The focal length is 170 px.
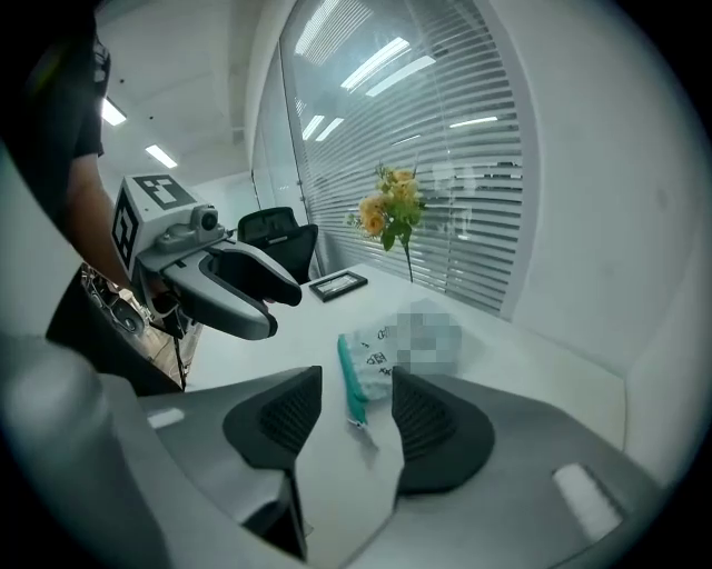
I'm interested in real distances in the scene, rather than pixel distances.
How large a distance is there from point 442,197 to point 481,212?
0.327 feet

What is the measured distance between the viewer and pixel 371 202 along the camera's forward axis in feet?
1.048

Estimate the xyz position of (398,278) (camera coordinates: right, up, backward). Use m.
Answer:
(0.136, 0.017, -0.534)

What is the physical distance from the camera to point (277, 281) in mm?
155

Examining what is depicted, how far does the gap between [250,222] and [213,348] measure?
616mm

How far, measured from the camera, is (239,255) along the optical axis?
15.2cm

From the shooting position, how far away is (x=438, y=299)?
401mm

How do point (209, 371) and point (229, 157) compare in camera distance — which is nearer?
point (209, 371)

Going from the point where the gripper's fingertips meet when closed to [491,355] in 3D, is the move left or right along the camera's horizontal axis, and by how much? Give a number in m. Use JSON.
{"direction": "right", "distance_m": 0.233}

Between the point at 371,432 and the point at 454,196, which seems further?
the point at 454,196

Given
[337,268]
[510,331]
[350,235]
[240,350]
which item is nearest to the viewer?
[510,331]

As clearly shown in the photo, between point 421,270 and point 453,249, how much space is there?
0.128 metres

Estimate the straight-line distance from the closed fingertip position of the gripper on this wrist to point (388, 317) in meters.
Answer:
0.272

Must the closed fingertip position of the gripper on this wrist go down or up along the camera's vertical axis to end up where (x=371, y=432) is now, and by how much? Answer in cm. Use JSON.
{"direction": "down", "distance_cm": 12.8}

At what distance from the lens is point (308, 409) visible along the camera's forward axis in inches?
3.23

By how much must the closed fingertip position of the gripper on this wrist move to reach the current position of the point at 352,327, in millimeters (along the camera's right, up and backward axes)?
(-2, -40, -246)

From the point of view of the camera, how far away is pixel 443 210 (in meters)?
0.359

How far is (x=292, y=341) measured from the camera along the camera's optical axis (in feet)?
1.091

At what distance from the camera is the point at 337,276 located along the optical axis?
58.4cm

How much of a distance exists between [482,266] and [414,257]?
202 mm

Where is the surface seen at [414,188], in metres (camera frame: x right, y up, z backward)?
(0.111, 0.183, -0.289)

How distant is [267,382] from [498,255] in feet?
1.364

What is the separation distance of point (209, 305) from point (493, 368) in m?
0.353

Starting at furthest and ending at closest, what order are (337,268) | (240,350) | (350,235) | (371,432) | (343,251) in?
1. (337,268)
2. (343,251)
3. (350,235)
4. (240,350)
5. (371,432)

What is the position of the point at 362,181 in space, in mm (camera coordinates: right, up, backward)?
(20, 366, -552)

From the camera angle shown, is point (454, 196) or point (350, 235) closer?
point (454, 196)

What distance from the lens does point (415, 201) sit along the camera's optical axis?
31.2 cm
